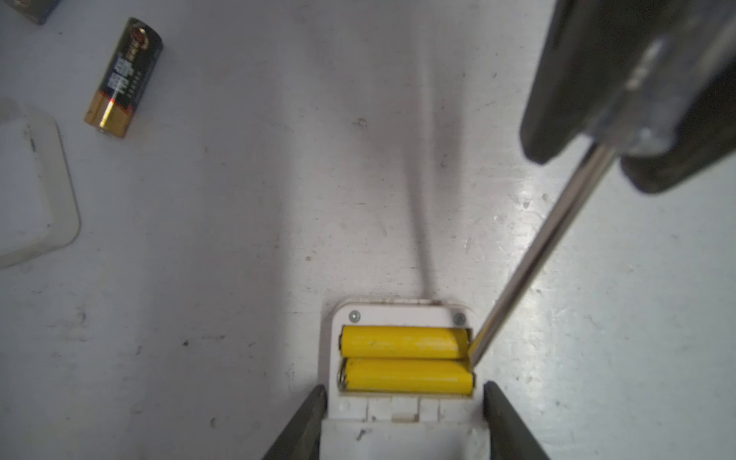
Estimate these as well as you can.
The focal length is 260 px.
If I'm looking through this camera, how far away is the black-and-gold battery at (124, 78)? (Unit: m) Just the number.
0.102
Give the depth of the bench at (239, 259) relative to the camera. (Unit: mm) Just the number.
101
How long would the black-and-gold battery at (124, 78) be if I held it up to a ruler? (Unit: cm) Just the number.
4.3
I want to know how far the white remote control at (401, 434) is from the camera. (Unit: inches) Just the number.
3.2
